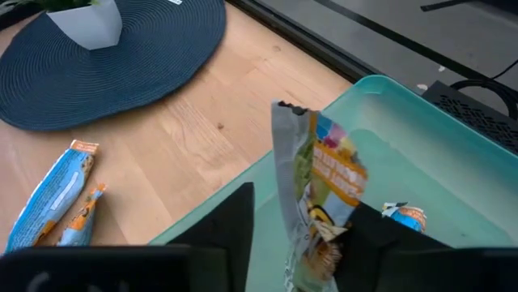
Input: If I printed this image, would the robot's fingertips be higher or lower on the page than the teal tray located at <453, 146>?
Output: lower
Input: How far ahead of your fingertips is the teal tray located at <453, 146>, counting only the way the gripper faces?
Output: 11.9 centimeters
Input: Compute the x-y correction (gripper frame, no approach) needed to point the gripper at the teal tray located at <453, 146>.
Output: right: 15.8 centimeters / down: 2.3 centimeters
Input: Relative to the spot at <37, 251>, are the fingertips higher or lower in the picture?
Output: higher
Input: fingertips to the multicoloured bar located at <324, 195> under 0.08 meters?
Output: yep
